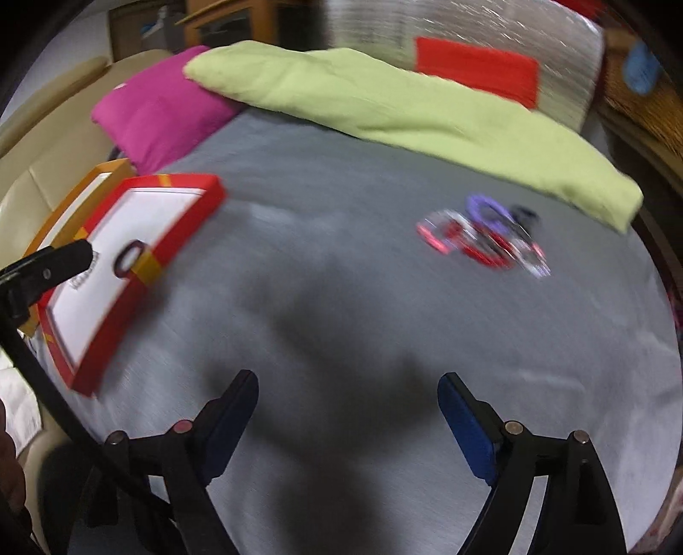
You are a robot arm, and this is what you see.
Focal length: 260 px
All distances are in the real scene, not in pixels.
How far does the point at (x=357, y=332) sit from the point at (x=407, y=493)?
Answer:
11.1 cm
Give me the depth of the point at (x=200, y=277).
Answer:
20.5 cm
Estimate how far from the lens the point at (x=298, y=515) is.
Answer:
11.5 cm
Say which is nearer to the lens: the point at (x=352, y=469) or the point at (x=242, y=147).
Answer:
the point at (x=352, y=469)
